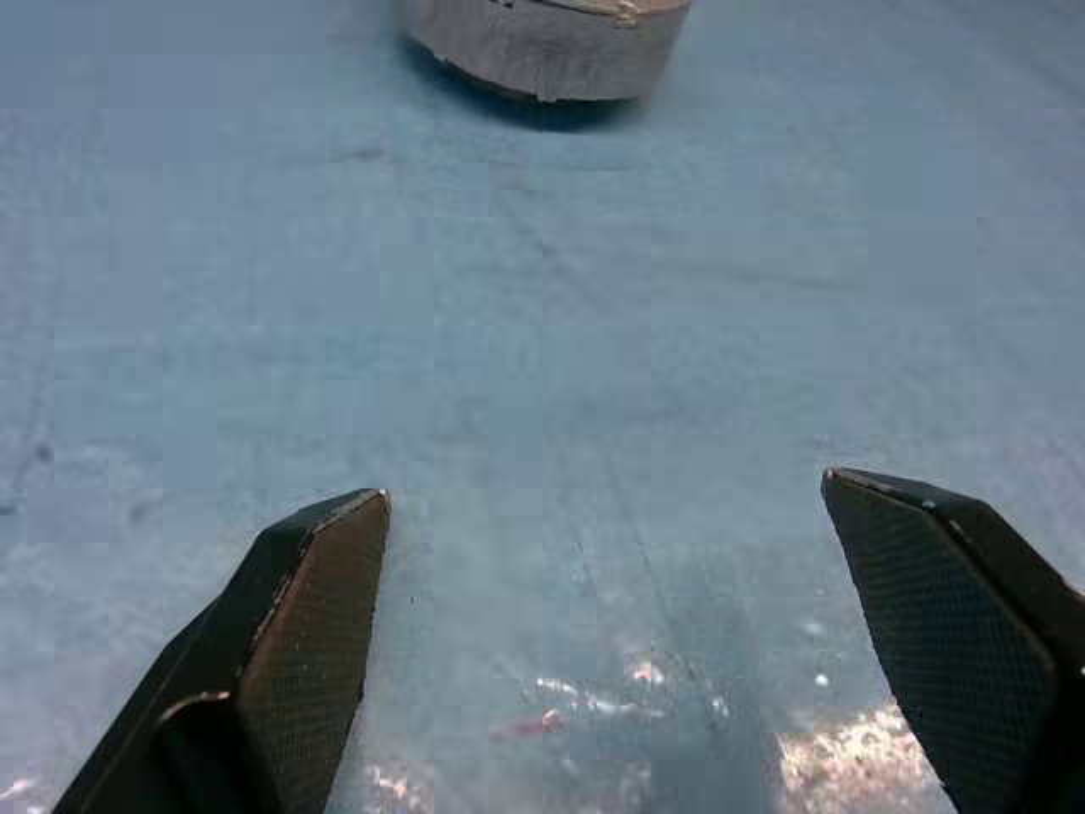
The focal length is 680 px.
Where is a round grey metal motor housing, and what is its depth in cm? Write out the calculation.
Location: (545, 50)
Edges: (433, 50), (668, 50)
Apparent size = 668 − 433 = 235 px
True size ≈ 7.3 cm
Depth = focal length × true size / apparent size = 680 × 7.3 / 235 = 21.1 cm
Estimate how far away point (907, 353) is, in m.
0.181
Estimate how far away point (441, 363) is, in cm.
14.4
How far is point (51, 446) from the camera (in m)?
0.117
